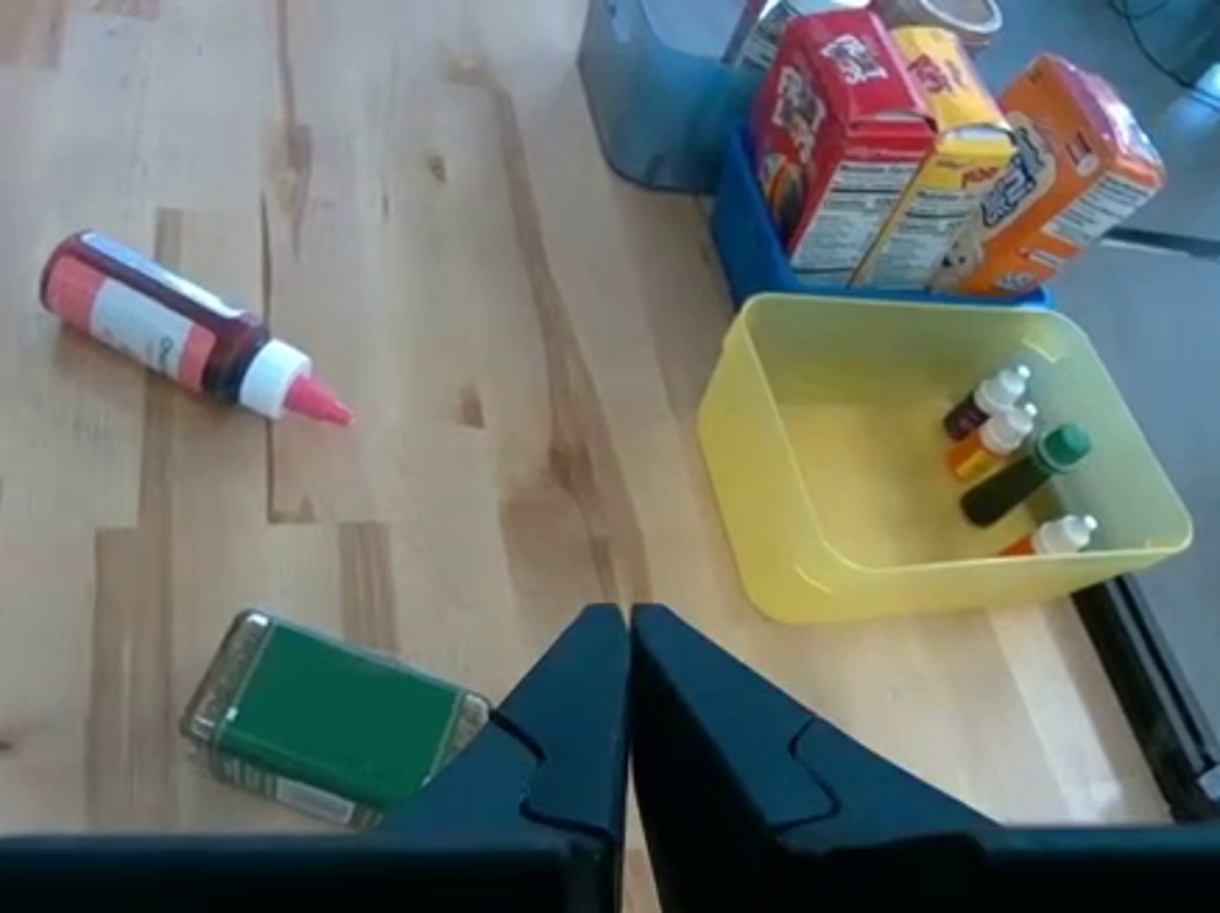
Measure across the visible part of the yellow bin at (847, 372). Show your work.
Physical size: about 18.9 cm
Edge pixels: (711, 467), (1136, 425)
Size in pixels = sqrt((1136 - 711)^2 + (467 - 425)^2) = 427 px
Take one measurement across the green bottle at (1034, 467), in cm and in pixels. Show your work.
Physical size: about 6.6 cm
Edge pixels: (966, 516), (1084, 432)
Size in pixels = sqrt((1084 - 966)^2 + (516 - 432)^2) = 145 px
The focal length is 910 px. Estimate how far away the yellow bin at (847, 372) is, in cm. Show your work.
Depth = focal length * physical size / size in pixels = 910 * 18.9 / 427 = 40.3 cm
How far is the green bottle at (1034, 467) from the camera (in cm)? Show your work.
Depth = focal length * physical size / size in pixels = 910 * 6.6 / 145 = 41.4 cm
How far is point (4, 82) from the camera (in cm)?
40.0
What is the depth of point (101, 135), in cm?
40.1
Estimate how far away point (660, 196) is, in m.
0.49
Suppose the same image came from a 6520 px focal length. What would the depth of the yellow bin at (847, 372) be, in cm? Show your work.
Depth = focal length * physical size / size in pixels = 6520 * 18.9 / 427 = 288.6 cm
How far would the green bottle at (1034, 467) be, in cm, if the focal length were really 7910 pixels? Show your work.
Depth = focal length * physical size / size in pixels = 7910 * 6.6 / 145 = 360.0 cm
